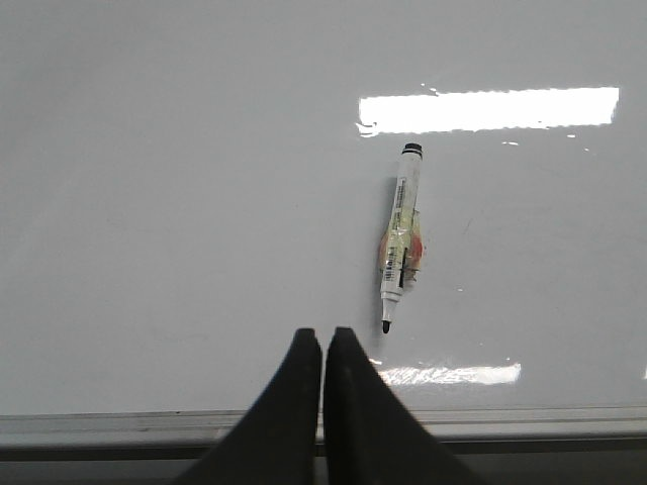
Must the end effector translate rightward to align with the marker? Reply YES or NO. -> YES
How far ahead of the fingertips, along the gripper's axis, is the marker? In millimetres, please. Roughly is fine. -> roughly 210 millimeters
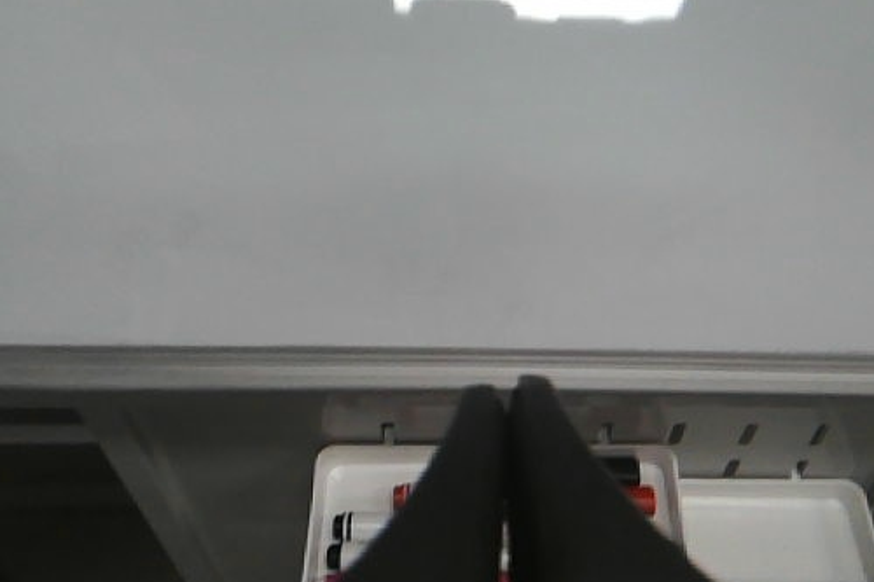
Must the end effector translate rightward to align with the marker at column 353, row 526? Reply YES or NO. -> NO
How far ahead of the fingertips, along the gripper's axis, is the marker at column 353, row 526? In millimetres, please. Roughly is fine. -> roughly 263 millimeters
